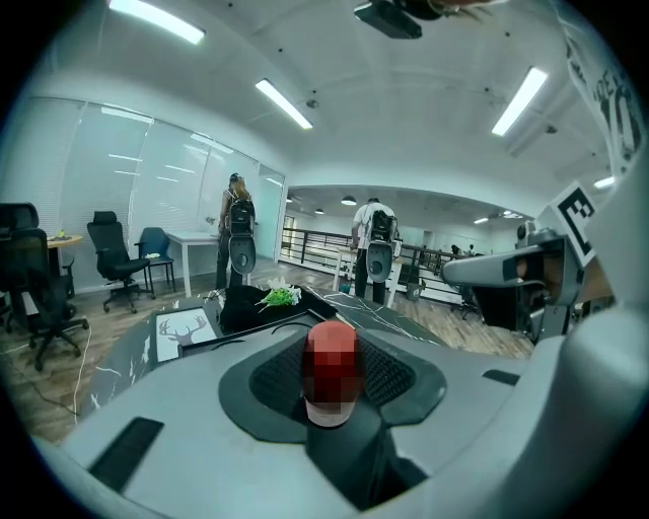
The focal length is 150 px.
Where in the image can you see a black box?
[254, 304]

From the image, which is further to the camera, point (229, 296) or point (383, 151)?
point (383, 151)

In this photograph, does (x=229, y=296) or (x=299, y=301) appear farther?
(x=299, y=301)

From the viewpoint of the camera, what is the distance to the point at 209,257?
235.3 cm

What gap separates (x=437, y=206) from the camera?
11.716ft

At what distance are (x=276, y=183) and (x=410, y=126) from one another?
136.35 inches

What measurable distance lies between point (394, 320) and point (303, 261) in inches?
143.27

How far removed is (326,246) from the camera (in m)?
4.31

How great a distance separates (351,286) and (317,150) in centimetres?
342.2

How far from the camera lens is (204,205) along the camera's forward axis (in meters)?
2.10

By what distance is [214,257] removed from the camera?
8.021 ft

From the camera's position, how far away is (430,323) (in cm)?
174.3

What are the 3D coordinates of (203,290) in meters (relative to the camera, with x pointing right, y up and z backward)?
(-1.725, -0.464, -1.753)

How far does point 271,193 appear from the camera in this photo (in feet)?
12.17

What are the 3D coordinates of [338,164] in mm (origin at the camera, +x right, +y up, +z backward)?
(247, 2181, -3272)

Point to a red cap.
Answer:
(331,370)

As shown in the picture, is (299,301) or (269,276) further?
(269,276)

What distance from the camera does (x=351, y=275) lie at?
10.706ft

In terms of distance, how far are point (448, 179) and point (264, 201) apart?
4327 millimetres
